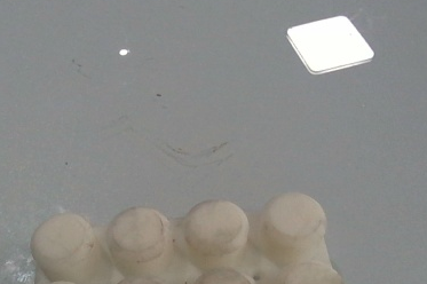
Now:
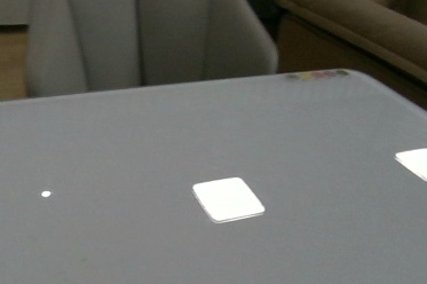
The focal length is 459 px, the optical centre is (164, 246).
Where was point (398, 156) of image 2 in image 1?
out of view
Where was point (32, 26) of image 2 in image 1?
out of view
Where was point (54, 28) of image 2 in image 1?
out of view
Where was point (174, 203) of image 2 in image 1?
out of view
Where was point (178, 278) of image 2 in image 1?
[323, 116]
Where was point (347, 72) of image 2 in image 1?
out of view
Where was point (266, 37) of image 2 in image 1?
out of view
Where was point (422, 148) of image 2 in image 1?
out of view
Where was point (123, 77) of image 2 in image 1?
out of view
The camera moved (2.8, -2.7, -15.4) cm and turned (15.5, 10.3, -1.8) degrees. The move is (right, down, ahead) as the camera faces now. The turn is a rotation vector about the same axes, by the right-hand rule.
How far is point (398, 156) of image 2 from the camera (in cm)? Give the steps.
In image 1: out of view, so can't triangulate
Depth by eye ≈ 63.2 cm
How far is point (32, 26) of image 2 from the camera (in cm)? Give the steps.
In image 1: out of view, so can't triangulate
Depth by eye ≈ 77.2 cm
